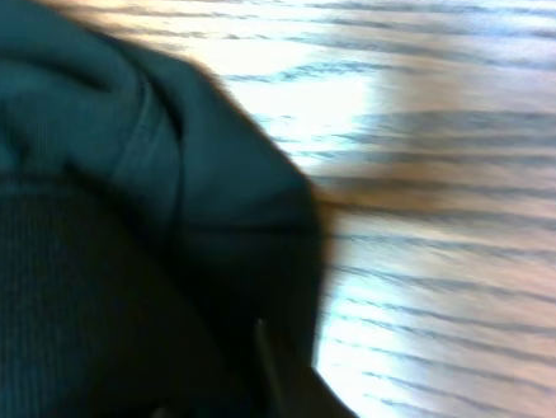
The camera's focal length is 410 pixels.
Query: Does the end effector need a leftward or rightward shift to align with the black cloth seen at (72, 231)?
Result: left
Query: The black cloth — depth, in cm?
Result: roughly 10.1 cm
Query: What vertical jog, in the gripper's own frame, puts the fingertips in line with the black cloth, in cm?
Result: 1.9 cm up
